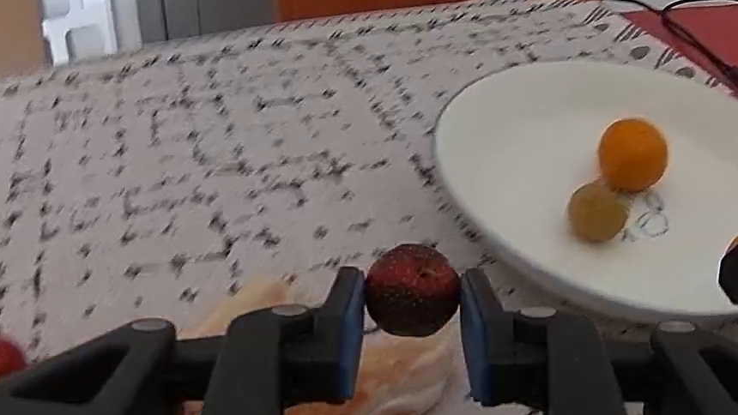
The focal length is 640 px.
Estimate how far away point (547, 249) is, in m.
0.282
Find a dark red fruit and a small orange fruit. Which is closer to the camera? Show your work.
Dark red fruit: at (410, 285), depth ≈ 14.1 cm
Small orange fruit: at (634, 153), depth ≈ 30.6 cm
Compare the depths: 14.1 < 30.6
Closer to the camera: dark red fruit
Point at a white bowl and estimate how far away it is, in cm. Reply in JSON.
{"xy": [519, 135], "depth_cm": 33.9}
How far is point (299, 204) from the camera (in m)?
0.305
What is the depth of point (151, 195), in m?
0.300
